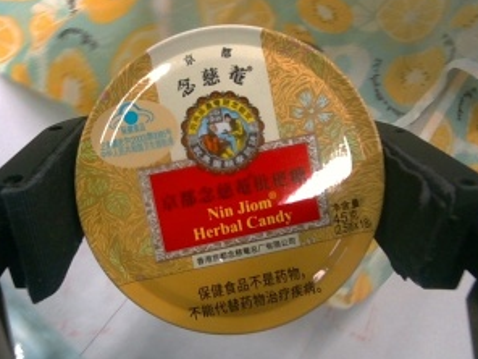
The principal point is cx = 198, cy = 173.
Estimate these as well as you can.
Prompt: where is the red label relative to the camera? answer as x, y, z in cm, using x right, y down, z forward.
Response: 0.4, 0.7, 7.2

